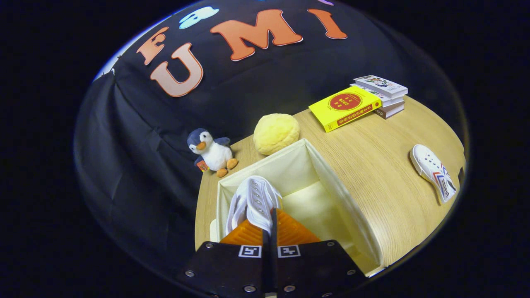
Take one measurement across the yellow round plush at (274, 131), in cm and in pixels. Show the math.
True size ≈ 15.6 cm
Edge pixels: (254, 142), (296, 120)
Apparent size = √((296 − 254)² + (142 − 120)²) = 47 px
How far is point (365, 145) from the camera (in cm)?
32.2
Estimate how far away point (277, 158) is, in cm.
23.7
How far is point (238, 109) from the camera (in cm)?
65.3
